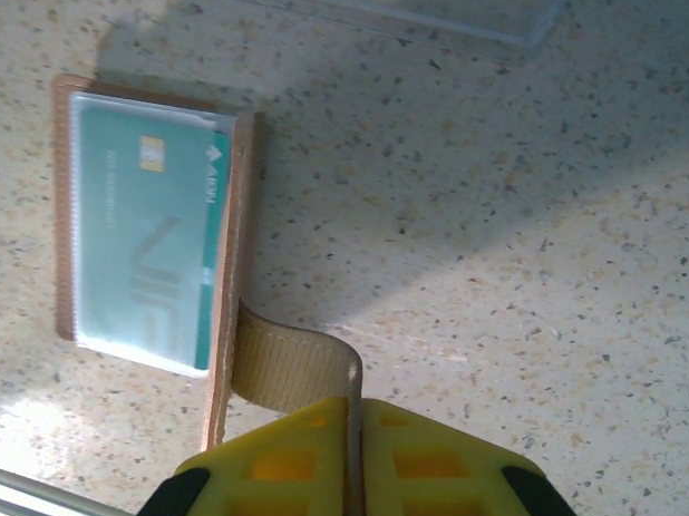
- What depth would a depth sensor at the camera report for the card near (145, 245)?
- Approximately 6.0 inches
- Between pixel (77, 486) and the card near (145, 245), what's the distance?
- Approximately 5.6 inches
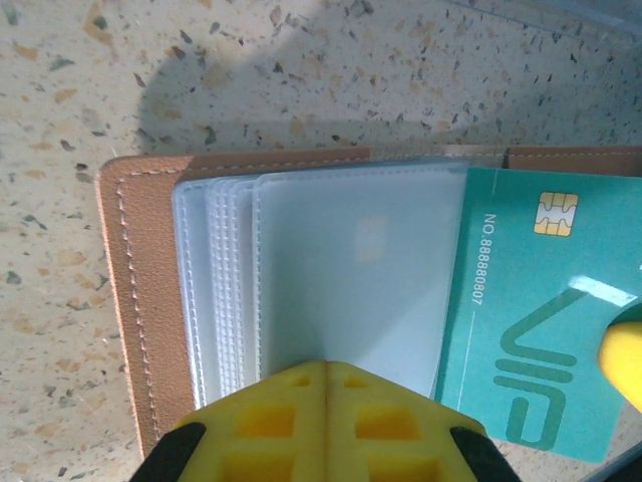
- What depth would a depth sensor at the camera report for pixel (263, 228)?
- Approximately 2.9 inches
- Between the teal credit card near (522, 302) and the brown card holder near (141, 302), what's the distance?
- Approximately 3.7 inches
